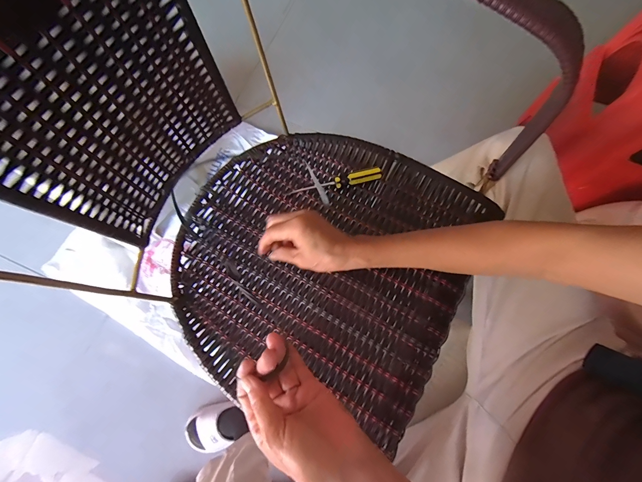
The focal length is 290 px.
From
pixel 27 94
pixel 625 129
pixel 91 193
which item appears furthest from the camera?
pixel 625 129

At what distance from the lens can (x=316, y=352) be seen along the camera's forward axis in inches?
14.90

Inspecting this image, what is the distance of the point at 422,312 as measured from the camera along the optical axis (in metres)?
0.393

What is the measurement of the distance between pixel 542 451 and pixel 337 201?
36.2cm

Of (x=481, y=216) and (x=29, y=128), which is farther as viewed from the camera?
(x=481, y=216)

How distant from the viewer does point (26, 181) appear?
0.769ft

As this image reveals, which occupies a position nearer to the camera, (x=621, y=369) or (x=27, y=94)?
(x=27, y=94)

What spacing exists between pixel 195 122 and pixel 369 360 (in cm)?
36.1

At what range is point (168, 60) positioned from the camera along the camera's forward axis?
0.288 m

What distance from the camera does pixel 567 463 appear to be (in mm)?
269

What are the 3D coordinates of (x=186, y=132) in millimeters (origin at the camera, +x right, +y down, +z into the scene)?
(-158, -127, 346)

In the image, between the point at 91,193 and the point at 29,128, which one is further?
the point at 91,193

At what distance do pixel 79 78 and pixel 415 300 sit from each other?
0.417 meters

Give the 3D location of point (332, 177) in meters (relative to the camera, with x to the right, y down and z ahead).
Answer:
(0.017, -0.096, 0.445)

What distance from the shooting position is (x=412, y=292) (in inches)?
15.80

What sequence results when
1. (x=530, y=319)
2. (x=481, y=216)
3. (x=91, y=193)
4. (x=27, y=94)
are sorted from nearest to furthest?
(x=27, y=94) < (x=91, y=193) < (x=530, y=319) < (x=481, y=216)

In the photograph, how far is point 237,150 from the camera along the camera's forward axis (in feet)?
3.197

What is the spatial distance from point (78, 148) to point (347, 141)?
33.2 centimetres

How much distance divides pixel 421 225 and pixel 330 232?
16.1cm

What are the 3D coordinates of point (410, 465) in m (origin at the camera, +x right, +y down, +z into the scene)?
(0.116, 0.291, 0.383)

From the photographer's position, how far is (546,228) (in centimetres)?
29.3

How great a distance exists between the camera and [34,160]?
234mm

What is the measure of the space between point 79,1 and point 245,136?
0.789 m
